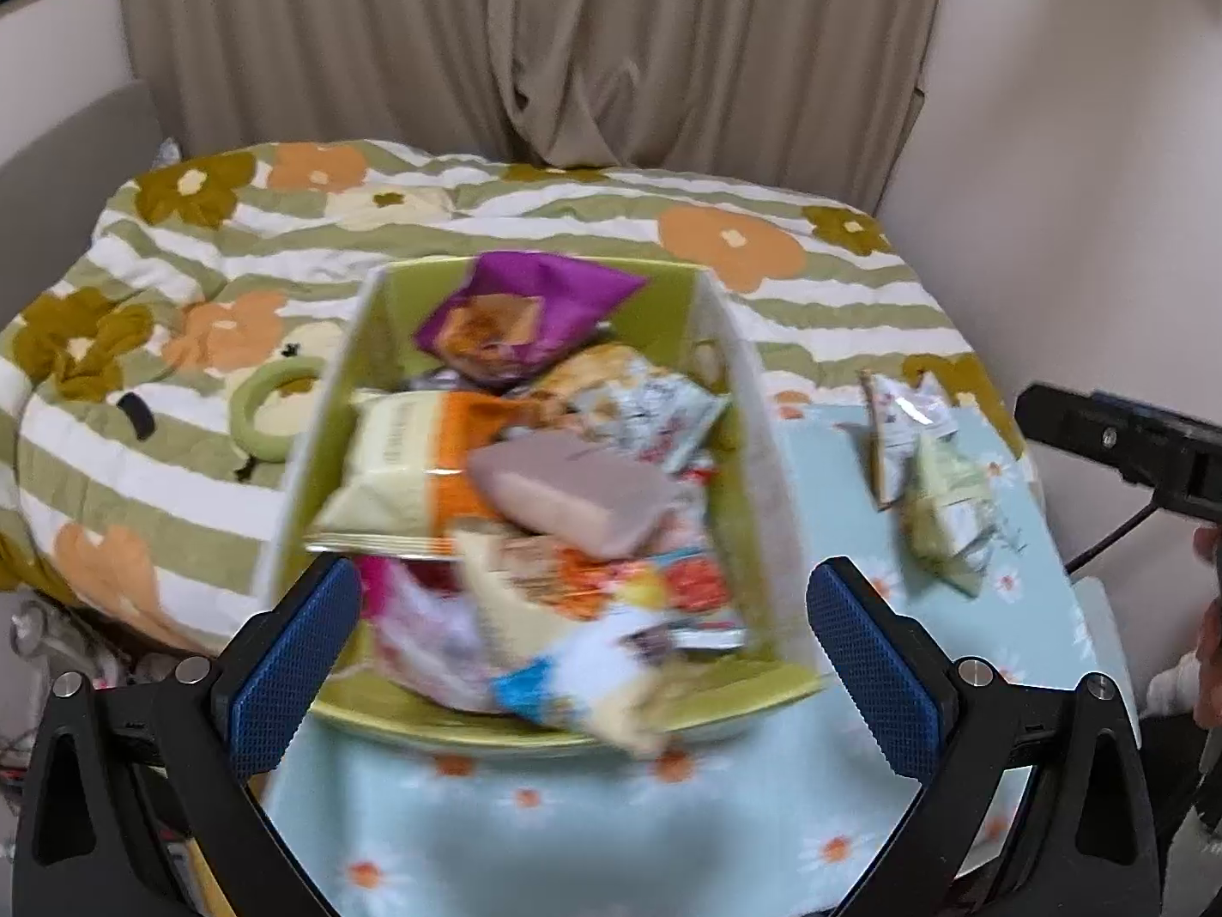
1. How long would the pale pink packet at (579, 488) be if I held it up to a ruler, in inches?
close to 4.0 inches
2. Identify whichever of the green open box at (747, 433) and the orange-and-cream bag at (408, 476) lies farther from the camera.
The green open box is farther.
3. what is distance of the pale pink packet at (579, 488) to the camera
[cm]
Approximately 25.3 centimeters.
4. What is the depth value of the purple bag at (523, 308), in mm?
Roughly 323 millimeters from the viewpoint.
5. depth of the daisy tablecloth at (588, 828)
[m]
It's roughly 0.243 meters from the lens.
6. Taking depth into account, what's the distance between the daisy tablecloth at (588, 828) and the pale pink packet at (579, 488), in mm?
I get 211 millimeters.
